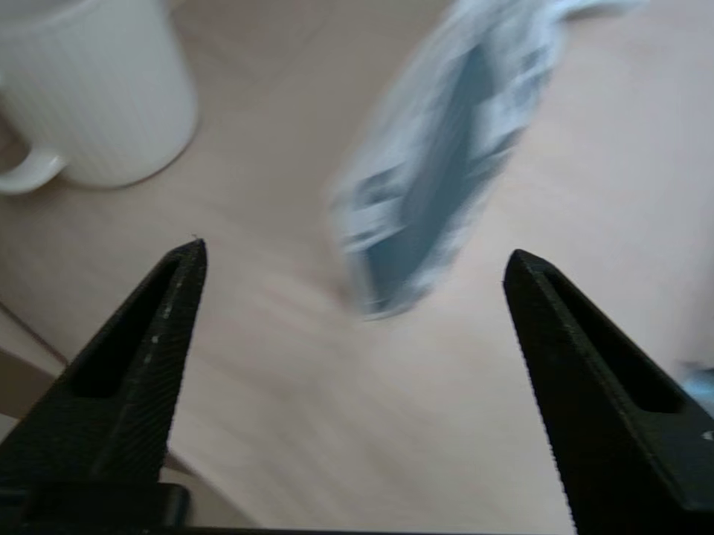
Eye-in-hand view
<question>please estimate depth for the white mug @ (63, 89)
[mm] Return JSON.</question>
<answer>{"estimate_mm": 190}</answer>
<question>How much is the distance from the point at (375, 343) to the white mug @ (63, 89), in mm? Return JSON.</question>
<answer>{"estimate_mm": 166}</answer>
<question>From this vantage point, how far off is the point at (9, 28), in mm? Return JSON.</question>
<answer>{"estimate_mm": 160}</answer>
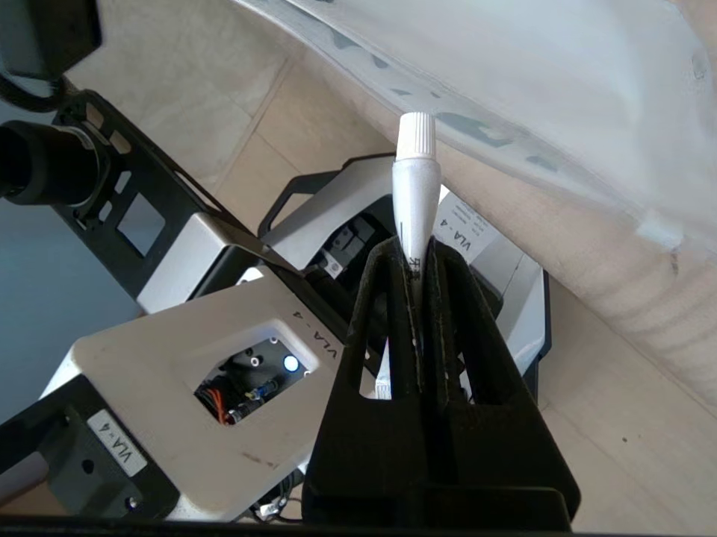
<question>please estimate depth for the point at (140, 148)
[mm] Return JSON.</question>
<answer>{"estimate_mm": 544}</answer>
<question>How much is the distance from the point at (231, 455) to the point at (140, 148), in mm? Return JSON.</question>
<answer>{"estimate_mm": 387}</answer>
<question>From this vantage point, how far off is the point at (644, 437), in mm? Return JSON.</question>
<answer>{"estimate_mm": 931}</answer>
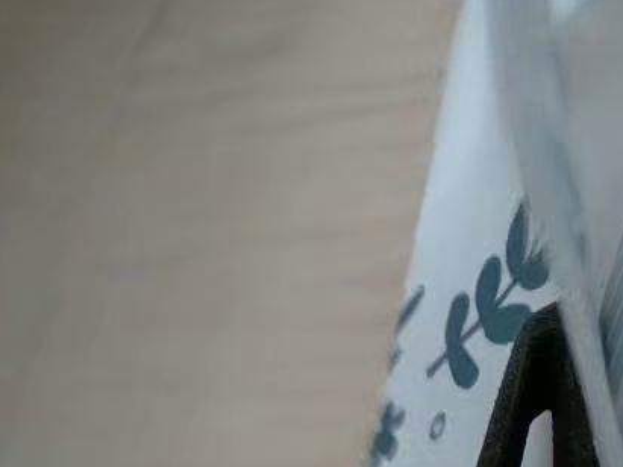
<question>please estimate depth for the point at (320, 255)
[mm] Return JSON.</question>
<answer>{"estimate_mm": 274}</answer>
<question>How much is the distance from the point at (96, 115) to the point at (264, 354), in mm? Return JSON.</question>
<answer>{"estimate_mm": 124}</answer>
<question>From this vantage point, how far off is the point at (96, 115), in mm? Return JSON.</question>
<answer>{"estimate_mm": 355}</answer>
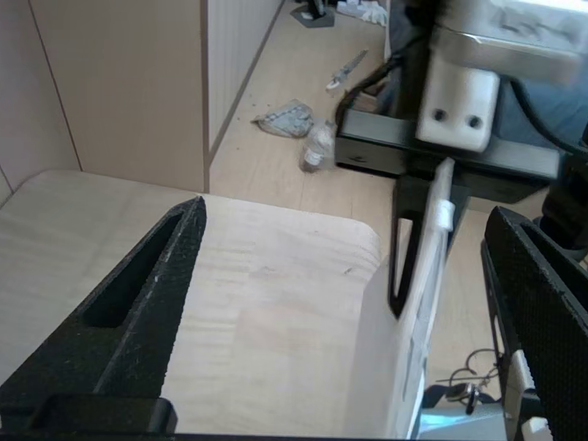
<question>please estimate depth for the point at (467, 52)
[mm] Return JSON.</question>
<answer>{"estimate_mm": 167}</answer>
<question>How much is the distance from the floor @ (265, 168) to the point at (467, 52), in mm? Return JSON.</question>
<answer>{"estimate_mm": 1419}</answer>
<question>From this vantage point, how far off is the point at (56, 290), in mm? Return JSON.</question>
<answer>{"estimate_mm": 317}</answer>
